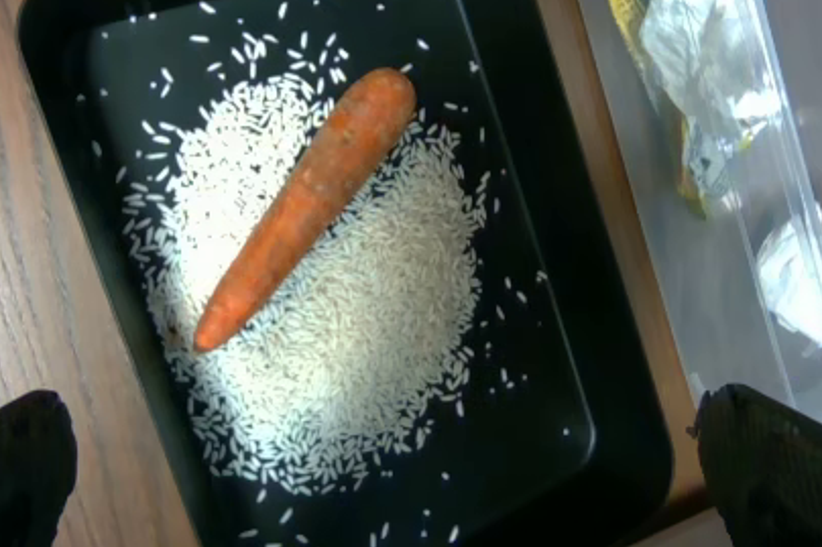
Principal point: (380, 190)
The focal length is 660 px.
- quick one: x, y, z of the carrot from the camera in cm? axes x right, y up, z backward.
= -0.5, 2.7, -25.3
